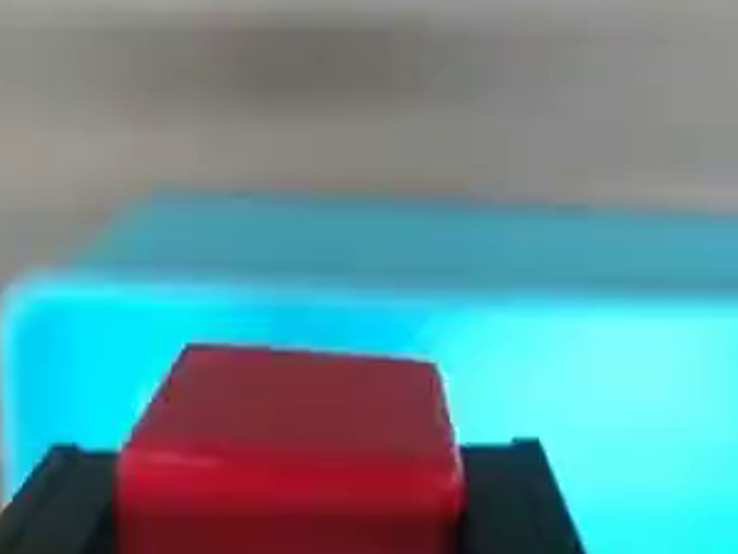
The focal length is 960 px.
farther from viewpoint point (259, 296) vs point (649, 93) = Point (649, 93).
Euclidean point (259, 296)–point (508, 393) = 5.7 inches.
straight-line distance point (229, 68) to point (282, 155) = 1.3 inches.
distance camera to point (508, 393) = 13.6 inches.
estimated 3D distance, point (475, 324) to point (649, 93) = 3.8 inches.
